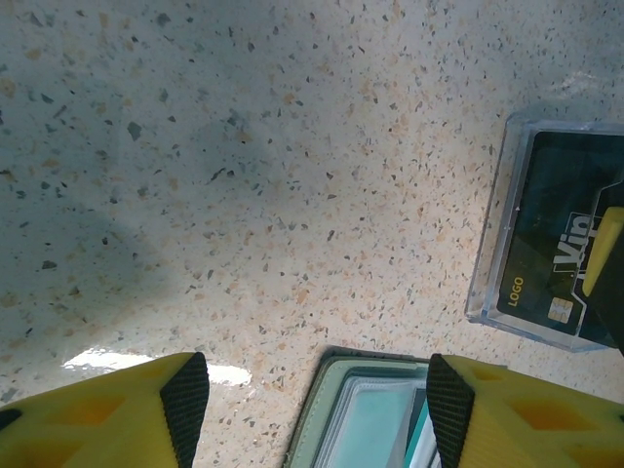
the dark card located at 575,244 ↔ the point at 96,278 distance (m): 0.190
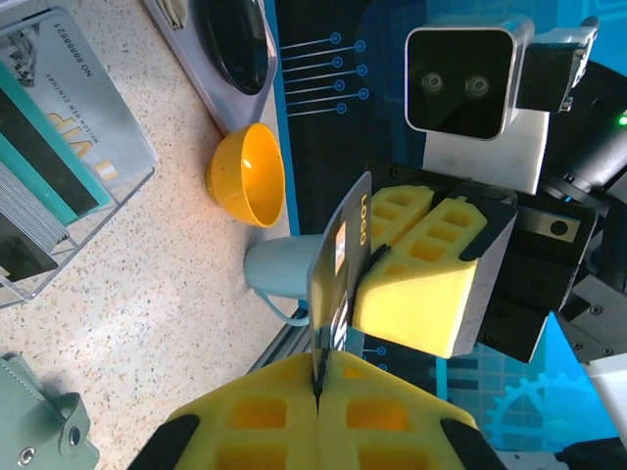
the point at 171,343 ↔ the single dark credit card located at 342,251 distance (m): 0.305
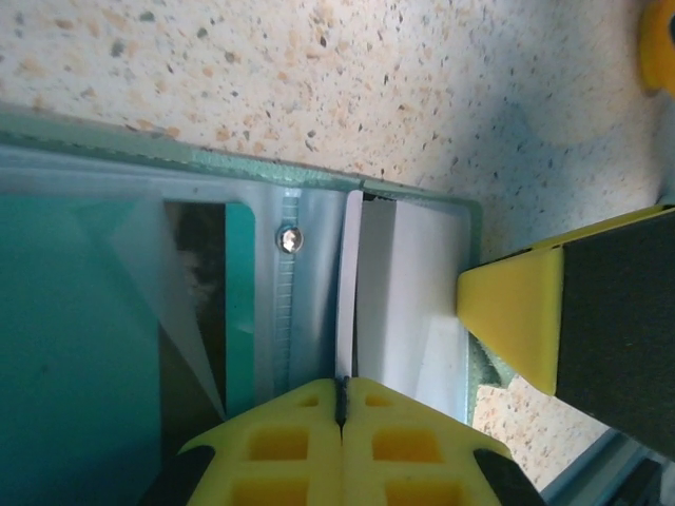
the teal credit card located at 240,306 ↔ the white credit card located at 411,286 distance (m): 0.052
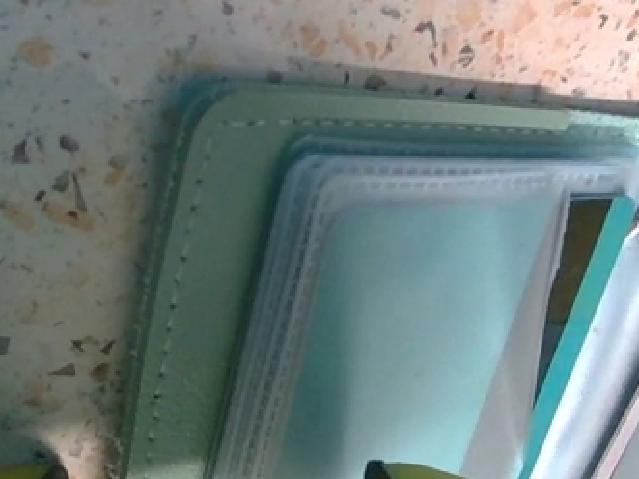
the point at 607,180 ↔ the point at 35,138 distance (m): 0.075
